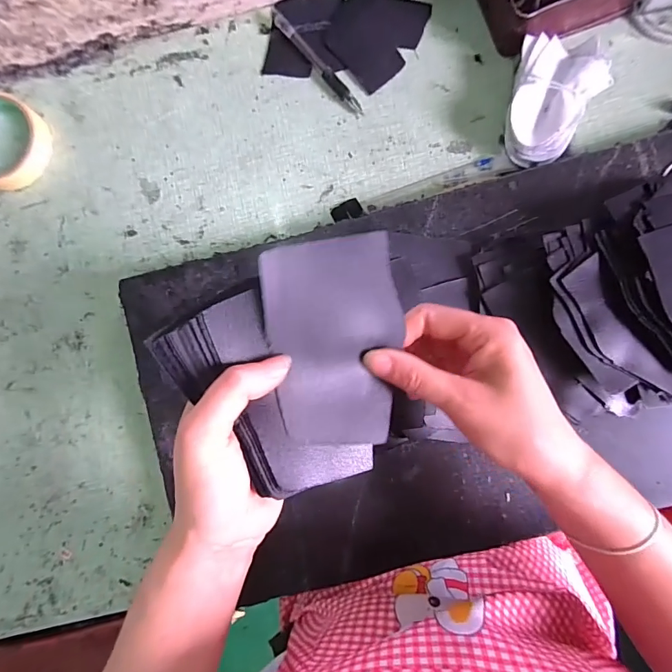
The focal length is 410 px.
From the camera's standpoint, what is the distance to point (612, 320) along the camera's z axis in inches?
11.93

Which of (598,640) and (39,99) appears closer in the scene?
(598,640)

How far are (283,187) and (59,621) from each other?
449mm

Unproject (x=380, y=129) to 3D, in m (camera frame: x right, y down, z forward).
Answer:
(0.042, -0.194, 0.389)

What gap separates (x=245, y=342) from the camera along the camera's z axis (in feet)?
0.697

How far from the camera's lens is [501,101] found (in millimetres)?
380

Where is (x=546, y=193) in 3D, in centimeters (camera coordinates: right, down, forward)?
(17.9, -12.1, 35.1)

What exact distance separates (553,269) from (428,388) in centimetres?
15.9

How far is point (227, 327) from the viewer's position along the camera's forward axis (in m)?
0.210

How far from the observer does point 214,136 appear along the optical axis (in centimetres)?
39.6

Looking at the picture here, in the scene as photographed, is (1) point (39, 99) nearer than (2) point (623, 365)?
No

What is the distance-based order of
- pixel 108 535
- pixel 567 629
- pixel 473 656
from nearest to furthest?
pixel 473 656 → pixel 567 629 → pixel 108 535

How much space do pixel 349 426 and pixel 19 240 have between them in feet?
1.262

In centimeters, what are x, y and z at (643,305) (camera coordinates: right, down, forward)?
(21.9, -2.2, 29.4)

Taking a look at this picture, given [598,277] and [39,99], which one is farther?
[39,99]

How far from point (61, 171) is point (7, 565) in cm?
37.8

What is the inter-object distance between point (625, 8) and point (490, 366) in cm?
39.5

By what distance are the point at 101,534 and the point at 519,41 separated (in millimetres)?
582

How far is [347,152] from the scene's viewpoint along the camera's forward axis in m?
0.389

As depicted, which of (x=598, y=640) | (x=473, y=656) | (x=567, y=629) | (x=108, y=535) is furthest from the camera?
(x=108, y=535)

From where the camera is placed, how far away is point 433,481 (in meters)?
0.347

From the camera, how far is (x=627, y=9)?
380 millimetres

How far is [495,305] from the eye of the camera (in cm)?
32.5
